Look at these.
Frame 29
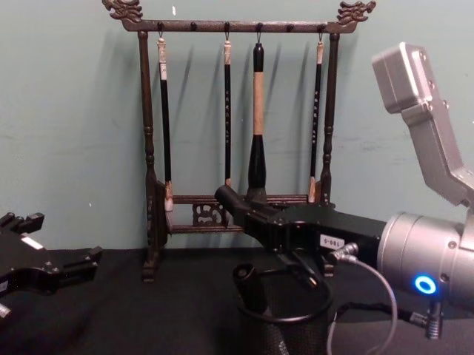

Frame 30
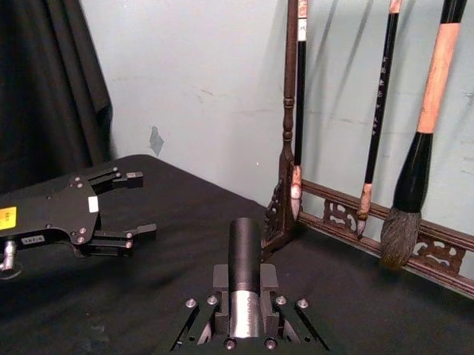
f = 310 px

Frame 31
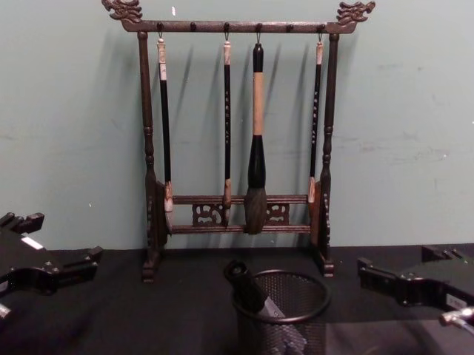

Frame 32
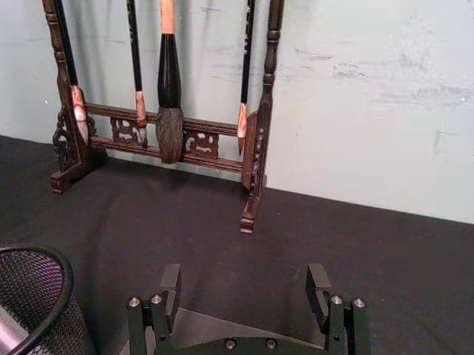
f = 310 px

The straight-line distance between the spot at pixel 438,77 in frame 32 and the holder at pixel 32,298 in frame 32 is 40.2 cm.
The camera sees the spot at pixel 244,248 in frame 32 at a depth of 33.1 cm.
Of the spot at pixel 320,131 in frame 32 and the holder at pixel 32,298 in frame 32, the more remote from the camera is the spot at pixel 320,131 in frame 32.
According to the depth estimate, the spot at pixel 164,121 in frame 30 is 69.9 cm from the camera.
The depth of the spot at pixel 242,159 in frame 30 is 55.6 cm.
